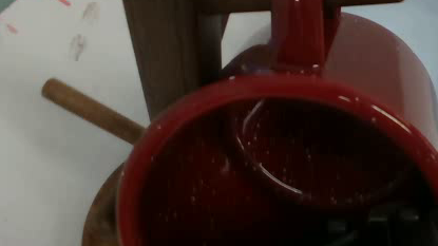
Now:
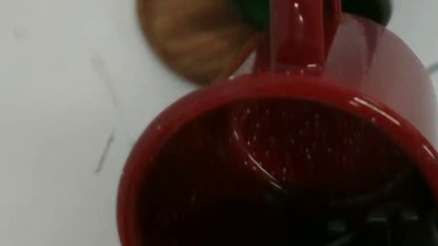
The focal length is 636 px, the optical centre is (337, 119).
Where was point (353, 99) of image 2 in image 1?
moved
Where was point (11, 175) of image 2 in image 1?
out of view
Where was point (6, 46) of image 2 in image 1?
out of view
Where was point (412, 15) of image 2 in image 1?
out of view
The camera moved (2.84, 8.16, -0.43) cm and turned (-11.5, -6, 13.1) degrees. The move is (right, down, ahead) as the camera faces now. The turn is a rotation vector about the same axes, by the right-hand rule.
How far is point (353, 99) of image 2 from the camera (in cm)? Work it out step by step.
Match in image 1: it moved, so can't triangulate
Depth by eye ≈ 14.8 cm
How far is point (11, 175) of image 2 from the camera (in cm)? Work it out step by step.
Match in image 1: out of view, so can't triangulate
Depth by eye ≈ 39.2 cm
